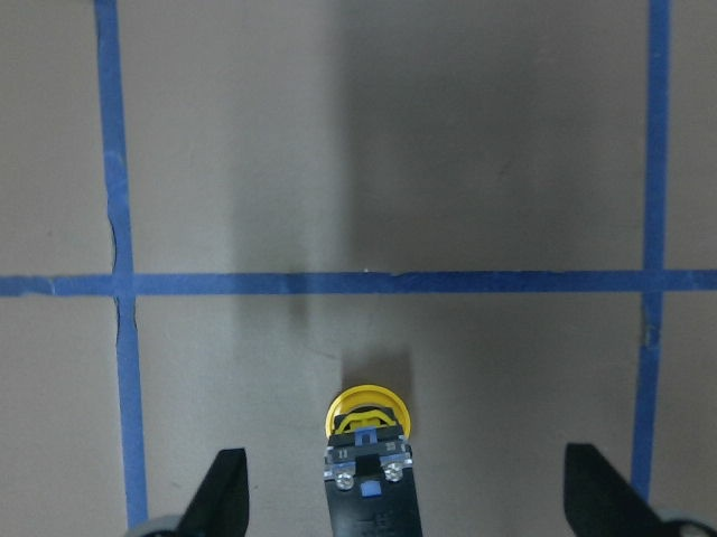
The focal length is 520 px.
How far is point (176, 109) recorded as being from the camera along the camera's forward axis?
21.7 cm

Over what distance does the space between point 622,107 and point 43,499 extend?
1.031 ft

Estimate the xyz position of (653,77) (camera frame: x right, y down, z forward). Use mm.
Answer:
(125, -82, 222)

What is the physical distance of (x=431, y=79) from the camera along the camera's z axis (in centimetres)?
21.9

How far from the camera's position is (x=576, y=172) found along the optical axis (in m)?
0.226

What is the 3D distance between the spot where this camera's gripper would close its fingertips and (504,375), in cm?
9.4

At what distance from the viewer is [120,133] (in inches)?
8.56

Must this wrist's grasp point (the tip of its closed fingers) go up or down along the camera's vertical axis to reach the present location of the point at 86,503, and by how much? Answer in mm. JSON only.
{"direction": "down", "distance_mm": 51}

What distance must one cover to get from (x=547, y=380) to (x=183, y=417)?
0.167 metres

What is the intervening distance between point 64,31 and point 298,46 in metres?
0.096

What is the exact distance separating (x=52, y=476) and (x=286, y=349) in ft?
0.405

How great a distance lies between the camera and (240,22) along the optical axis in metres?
0.213

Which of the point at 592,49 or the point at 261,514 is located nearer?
the point at 592,49

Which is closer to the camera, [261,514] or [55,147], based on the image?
[55,147]

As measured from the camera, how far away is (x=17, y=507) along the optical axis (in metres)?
0.238

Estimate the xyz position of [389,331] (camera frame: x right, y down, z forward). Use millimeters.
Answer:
(12, 29, 233)

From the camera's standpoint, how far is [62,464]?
0.236m

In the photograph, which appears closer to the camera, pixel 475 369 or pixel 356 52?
pixel 356 52

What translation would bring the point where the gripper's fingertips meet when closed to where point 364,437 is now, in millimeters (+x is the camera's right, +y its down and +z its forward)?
(-11, 0, 17)

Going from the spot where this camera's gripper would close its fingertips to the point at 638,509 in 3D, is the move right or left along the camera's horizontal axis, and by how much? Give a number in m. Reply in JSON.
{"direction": "right", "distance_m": 0.047}

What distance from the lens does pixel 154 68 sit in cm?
21.4

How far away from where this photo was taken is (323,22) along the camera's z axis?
21.4 centimetres

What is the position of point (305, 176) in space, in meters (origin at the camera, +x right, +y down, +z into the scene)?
(-0.025, -0.039, 0.222)

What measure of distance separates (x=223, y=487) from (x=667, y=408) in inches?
8.40

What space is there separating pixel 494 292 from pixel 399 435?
0.278ft
